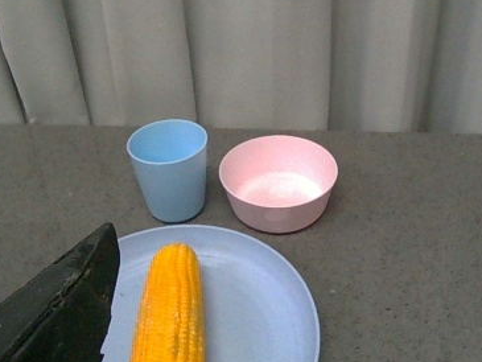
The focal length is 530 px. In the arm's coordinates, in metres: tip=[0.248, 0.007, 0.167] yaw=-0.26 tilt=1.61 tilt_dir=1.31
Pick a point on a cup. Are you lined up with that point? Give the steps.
Cup: pixel (168, 169)
Going straight down, the gripper lands: below the picture
Offset right in the picture ≈ -0.117 m
Offset up in the picture ≈ 0.328 m
Picture right, in the arm's axes = (cos(yaw), sin(yaw)) = (cos(-0.26), sin(-0.26)) = (0.966, -0.257)
Picture up, in the arm's axes = (-sin(yaw), cos(yaw)) = (0.257, 0.966)
Move = offset right × picture right + offset up × picture up = -0.117 × (0.966, -0.257) + 0.328 × (0.257, 0.966) = (-0.029, 0.347) m
Goal = tip + move = (0.248, 0.007) + (-0.029, 0.347) = (0.219, 0.354) m
Length of the move = √((-0.029)² + 0.347²) = 0.348 m
Lined up (within 0.02 m)? 0.348 ≥ 0.02, so no
